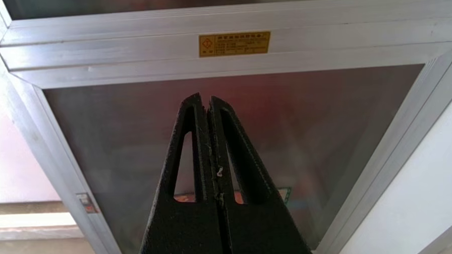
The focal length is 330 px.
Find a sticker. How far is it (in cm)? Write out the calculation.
Location: (247, 42)
Endpoints: (199, 46), (269, 41)
Span in the image = √((269 - 199)² + (46 - 41)²) = 70 px
True span ≈ 8.9 cm
Depth = focal length · true span / span in the image = 330 · 8.9 / 70 = 42.0 cm
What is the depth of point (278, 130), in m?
0.54
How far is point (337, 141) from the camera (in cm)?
56.6
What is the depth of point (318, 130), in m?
0.54
